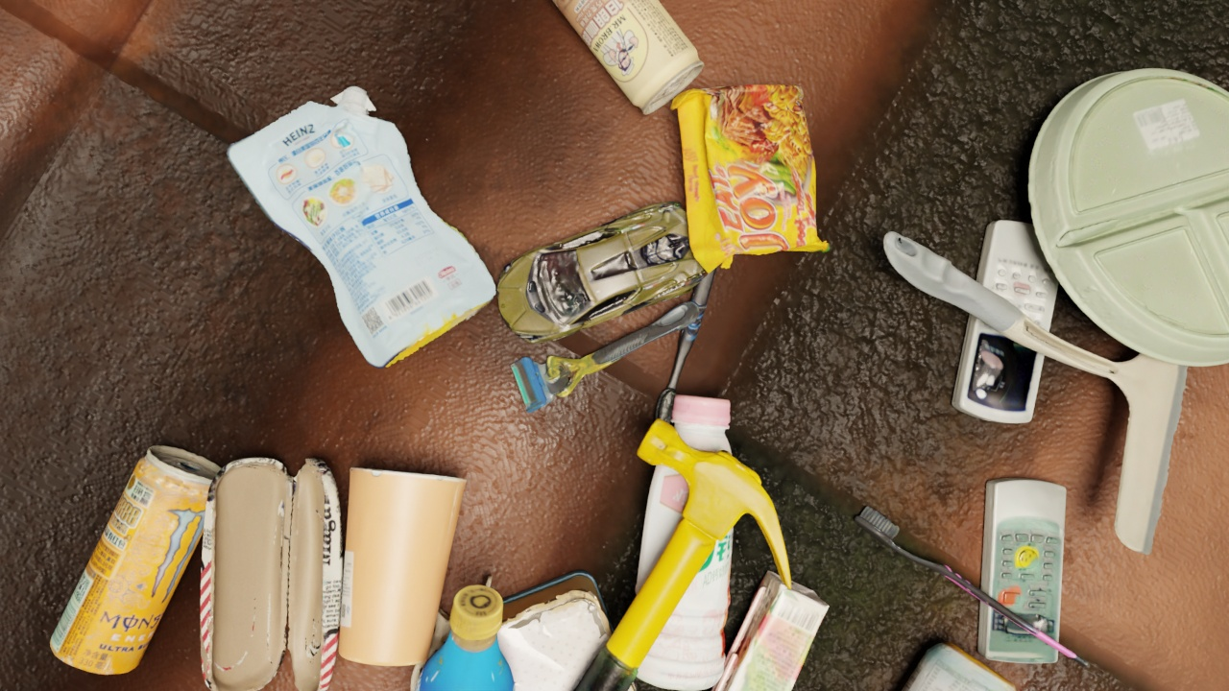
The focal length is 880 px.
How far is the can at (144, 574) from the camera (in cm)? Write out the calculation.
Edges: (193, 453), (85, 671)
True span ≈ 16.6 cm
Apparent span = √((193 − 85)² + (671 − 453)²) = 243 px
Distance = focal length × true span / apparent span = 880 × 16.6 / 243 = 60.1 cm
